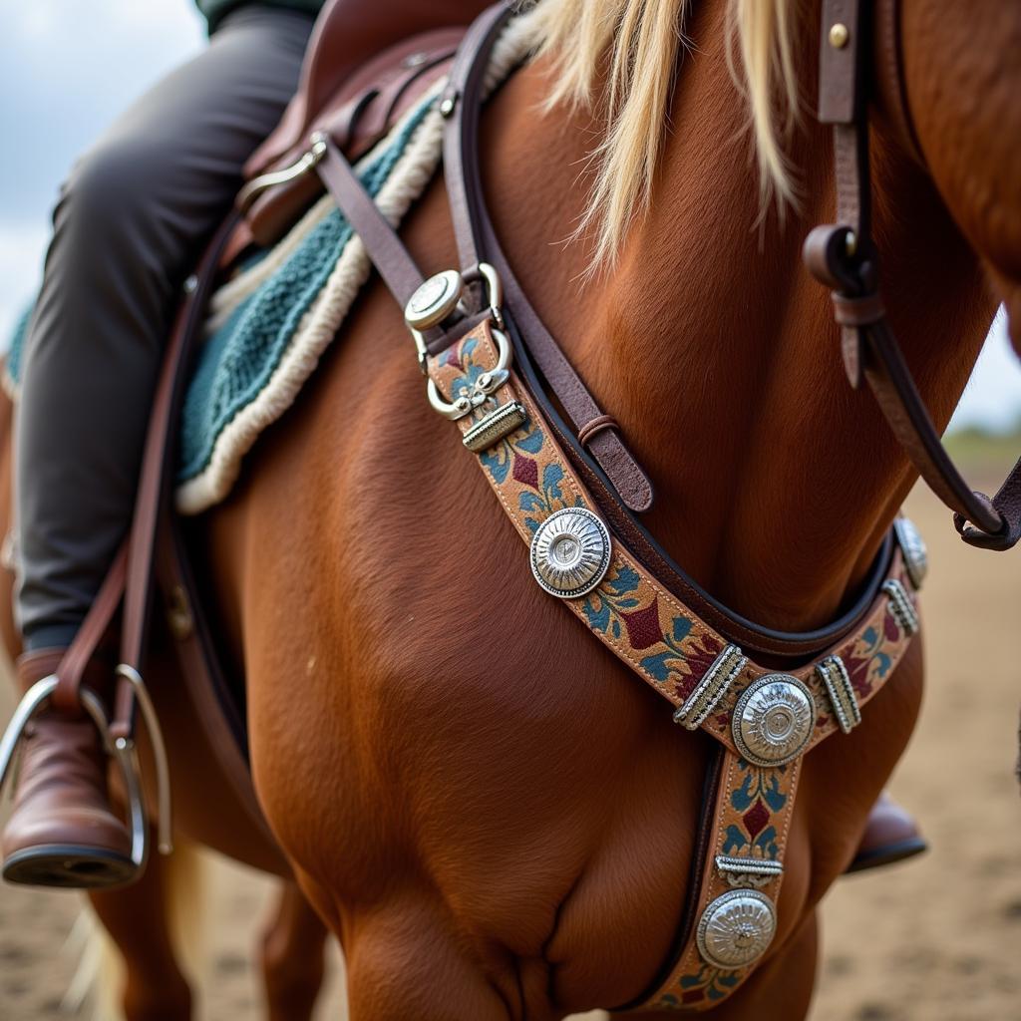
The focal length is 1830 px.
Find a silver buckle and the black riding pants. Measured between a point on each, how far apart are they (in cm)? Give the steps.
Silver buckle: pixel (283, 173), depth ≈ 165.4 cm
Black riding pants: pixel (128, 301), depth ≈ 177.3 cm
Gap in the image plane ≈ 19.4 cm
Depth gap = 177.3 - 165.4 = 11.9 cm
Straight-line distance = √(gap in the image plane² + depth gap²) = √(19.4² + 11.9²) = 22.8 cm
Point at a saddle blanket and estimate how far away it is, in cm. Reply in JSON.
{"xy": [290, 306], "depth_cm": 157.0}
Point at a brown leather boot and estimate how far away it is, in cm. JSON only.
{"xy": [887, 837], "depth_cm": 180.2}
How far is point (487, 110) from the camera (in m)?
1.555
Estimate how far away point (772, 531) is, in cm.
138.9
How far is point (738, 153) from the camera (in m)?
1.309
